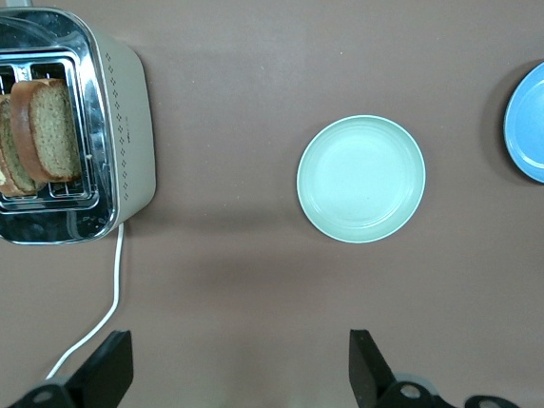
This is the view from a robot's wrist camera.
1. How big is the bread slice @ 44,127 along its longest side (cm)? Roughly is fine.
10
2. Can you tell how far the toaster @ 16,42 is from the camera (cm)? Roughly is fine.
37
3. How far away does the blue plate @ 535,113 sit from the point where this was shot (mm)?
564
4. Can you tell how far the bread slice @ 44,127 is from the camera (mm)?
365
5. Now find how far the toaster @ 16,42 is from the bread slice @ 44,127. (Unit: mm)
92
